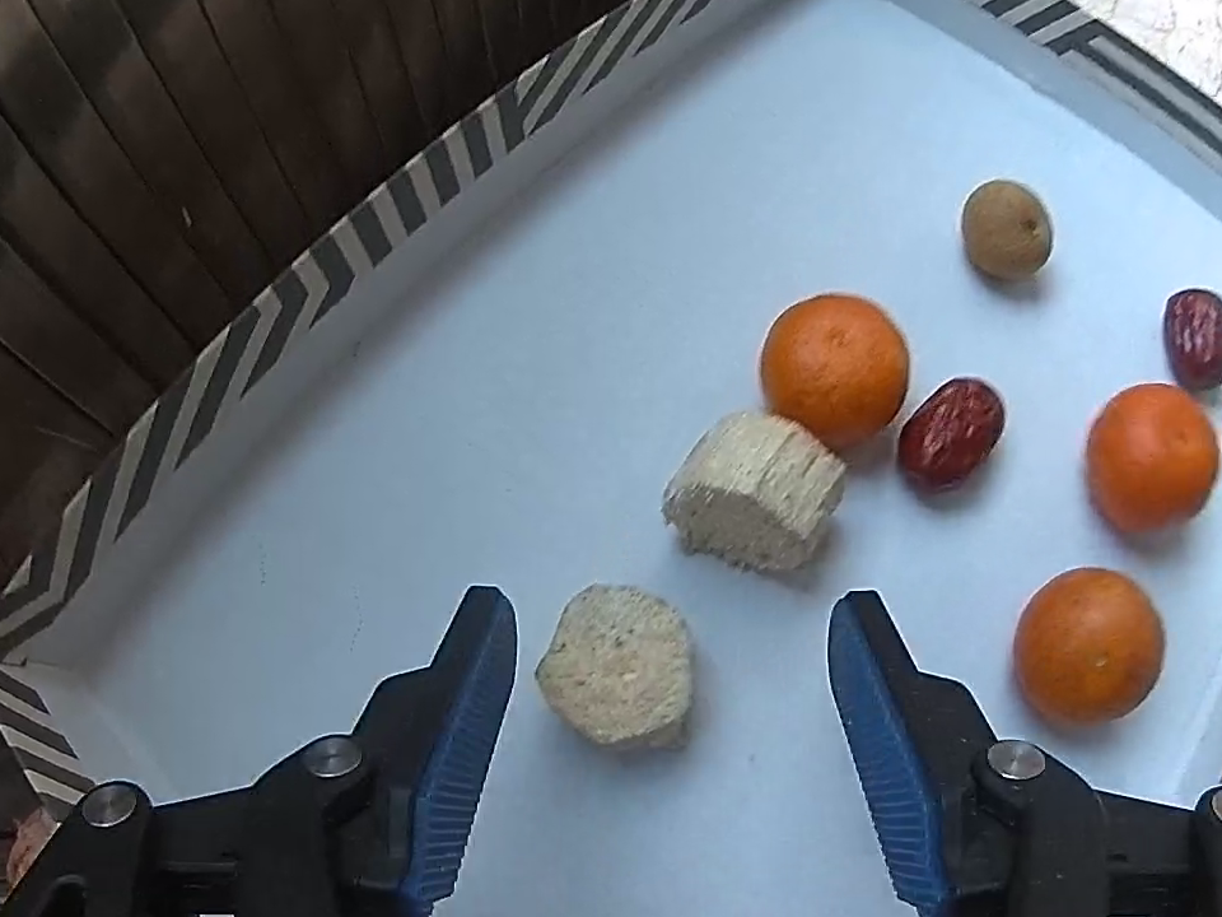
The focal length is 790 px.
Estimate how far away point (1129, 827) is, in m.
0.067
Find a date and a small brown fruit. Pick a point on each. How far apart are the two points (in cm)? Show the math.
Date: pixel (950, 434), depth ≈ 15.7 cm
Small brown fruit: pixel (1007, 233), depth ≈ 17.4 cm
Offset across the image ≈ 5.4 cm
Depth offset = 17.4 − 15.7 = 1.7 cm
Distance = √(offset across the image² + depth offset²) = √(5.4² + 1.7²) = 5.7 cm
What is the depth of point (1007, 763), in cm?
7.5
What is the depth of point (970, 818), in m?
0.071
